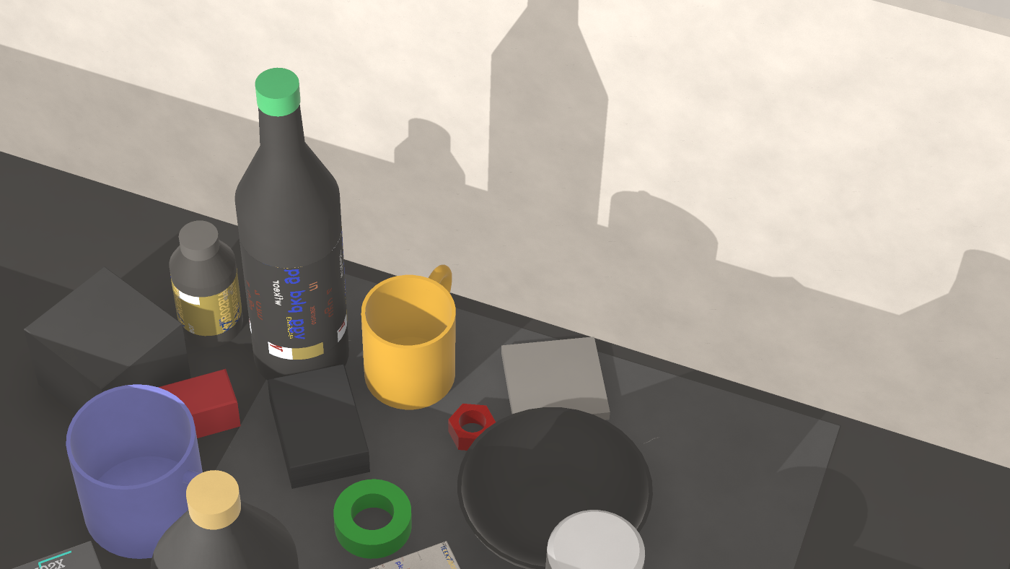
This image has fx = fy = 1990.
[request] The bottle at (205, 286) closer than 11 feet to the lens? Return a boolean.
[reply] True
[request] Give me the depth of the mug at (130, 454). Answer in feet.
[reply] Roughly 4.9 feet.
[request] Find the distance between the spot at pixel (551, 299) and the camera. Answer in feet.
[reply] Roughly 6.6 feet.
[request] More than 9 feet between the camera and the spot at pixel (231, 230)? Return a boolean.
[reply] False
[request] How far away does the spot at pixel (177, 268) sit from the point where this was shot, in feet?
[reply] Roughly 5.0 feet.
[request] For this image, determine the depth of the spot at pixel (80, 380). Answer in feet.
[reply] Roughly 4.9 feet.
